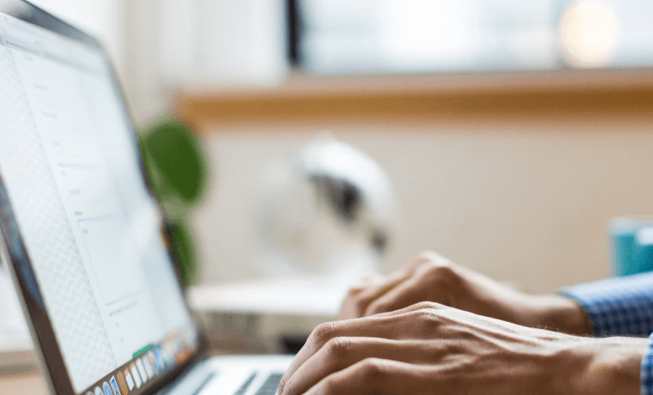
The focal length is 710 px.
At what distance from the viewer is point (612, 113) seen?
52.5 inches

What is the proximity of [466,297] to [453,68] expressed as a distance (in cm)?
100

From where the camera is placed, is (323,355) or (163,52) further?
(163,52)

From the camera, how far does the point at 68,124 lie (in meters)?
0.50

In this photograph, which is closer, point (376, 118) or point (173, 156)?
point (173, 156)

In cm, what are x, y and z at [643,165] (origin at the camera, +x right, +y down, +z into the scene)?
(59, -6, 132)

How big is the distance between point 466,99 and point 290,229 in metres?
0.51

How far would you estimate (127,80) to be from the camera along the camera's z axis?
59.5 inches

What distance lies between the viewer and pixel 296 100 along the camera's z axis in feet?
4.64

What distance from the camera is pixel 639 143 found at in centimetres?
133

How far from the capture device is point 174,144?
3.70 ft

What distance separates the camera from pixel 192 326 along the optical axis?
2.21 feet

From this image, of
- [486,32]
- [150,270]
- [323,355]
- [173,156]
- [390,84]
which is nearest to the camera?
[323,355]

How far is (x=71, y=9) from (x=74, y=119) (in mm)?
876

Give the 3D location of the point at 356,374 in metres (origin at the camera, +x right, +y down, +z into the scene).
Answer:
(0.02, 0.10, 0.39)

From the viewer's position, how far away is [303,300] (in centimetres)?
84

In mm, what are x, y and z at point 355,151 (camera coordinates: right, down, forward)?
(58, -89, 1390)

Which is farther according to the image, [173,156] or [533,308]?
[173,156]

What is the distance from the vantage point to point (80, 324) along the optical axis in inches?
16.1

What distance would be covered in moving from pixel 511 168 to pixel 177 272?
2.77ft

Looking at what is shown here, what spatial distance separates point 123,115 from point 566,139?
3.07 feet

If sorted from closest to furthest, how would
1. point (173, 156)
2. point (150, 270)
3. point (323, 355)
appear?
point (323, 355), point (150, 270), point (173, 156)

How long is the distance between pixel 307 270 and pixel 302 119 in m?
0.45
